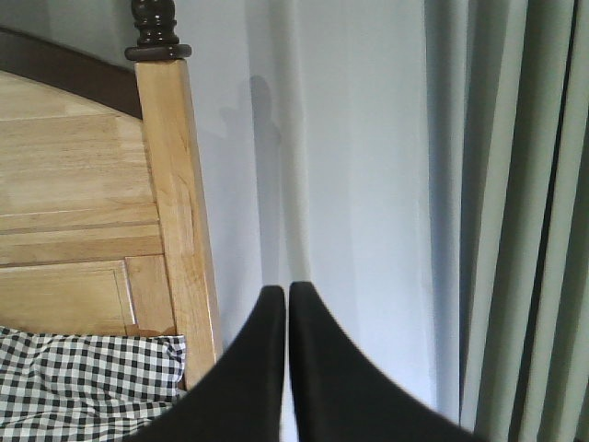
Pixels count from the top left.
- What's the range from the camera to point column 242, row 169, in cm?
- About 83.5 cm.
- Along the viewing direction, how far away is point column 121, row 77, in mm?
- 659 mm.
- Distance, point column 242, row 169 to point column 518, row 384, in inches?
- They're about 32.0 in apart.
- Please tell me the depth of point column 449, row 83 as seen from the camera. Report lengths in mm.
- I'd estimate 830 mm.
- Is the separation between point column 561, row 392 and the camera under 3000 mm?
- yes
